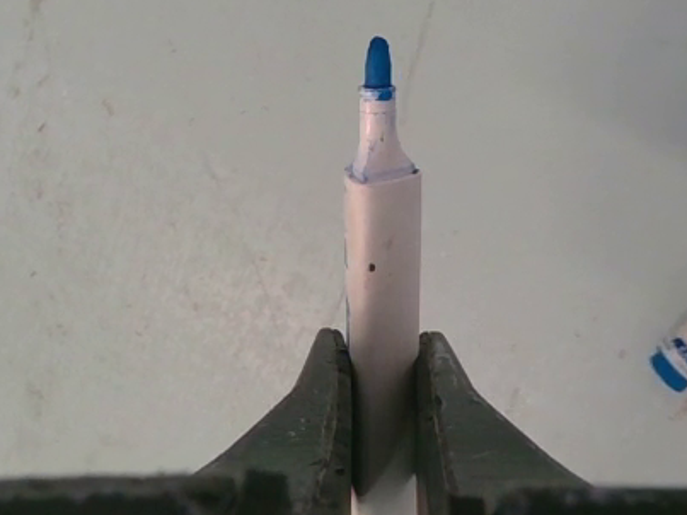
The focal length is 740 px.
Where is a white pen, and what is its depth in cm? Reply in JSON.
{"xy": [382, 176], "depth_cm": 11.5}
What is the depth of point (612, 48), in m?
0.205
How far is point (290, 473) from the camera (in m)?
0.080
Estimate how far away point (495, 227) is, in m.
0.227
